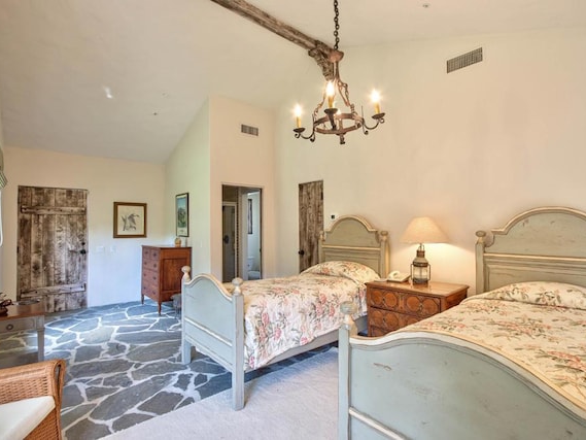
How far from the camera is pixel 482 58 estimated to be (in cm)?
342

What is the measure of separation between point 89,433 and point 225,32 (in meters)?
4.38

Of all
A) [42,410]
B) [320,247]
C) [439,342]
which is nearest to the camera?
[439,342]

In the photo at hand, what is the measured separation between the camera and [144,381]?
314 cm

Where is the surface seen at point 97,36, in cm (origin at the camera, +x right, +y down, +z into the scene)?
(-235, -220, 399)

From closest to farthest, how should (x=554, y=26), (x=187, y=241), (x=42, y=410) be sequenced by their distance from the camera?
1. (x=42, y=410)
2. (x=554, y=26)
3. (x=187, y=241)

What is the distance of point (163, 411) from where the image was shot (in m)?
2.64

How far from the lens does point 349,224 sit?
463 centimetres

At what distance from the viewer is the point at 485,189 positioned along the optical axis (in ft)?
11.1

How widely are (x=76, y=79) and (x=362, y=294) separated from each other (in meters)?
4.75

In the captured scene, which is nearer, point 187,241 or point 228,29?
point 228,29

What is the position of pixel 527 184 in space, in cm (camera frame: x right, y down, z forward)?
(227, -34, 311)

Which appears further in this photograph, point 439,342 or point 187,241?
point 187,241

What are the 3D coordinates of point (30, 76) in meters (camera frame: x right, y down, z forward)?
(-3.45, -1.89, 4.40)

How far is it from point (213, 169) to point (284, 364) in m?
3.21

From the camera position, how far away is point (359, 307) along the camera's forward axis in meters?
3.84

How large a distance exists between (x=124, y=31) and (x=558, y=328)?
510 centimetres

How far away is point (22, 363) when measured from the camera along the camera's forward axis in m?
3.06

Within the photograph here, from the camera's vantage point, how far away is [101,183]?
629 cm

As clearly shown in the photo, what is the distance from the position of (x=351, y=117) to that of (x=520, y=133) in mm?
1902

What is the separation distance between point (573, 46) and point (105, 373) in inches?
212

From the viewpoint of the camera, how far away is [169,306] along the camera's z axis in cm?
619

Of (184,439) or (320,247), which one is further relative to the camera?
(320,247)
